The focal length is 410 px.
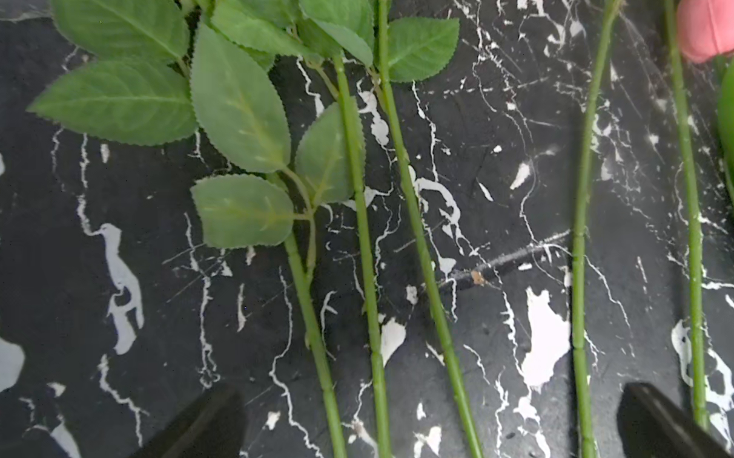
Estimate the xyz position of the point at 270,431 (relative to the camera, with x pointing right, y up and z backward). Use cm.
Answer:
(-3.8, -7.7, -19.0)

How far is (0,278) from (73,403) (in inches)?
2.30

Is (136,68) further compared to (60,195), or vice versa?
(60,195)

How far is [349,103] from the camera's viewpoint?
0.643 feet

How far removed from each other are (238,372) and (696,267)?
0.718 ft

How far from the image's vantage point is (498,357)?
0.623 ft

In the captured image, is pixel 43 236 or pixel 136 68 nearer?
pixel 136 68

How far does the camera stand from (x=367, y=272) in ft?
0.62

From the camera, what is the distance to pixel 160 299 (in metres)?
0.20

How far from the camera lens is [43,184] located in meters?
0.21

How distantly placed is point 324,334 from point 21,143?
0.16 metres

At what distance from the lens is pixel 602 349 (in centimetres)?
18.8

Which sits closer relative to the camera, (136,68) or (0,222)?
(136,68)

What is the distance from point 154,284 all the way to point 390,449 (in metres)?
0.12

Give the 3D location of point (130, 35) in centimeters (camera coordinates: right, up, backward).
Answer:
(-9.6, 7.6, -17.9)

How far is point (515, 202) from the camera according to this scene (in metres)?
0.20

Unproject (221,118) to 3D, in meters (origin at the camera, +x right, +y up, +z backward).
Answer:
(-0.059, 0.045, -0.180)

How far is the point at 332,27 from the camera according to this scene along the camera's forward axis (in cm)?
17.5

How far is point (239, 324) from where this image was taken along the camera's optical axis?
7.70 inches

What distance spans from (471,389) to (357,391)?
51mm

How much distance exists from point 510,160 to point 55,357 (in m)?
0.21
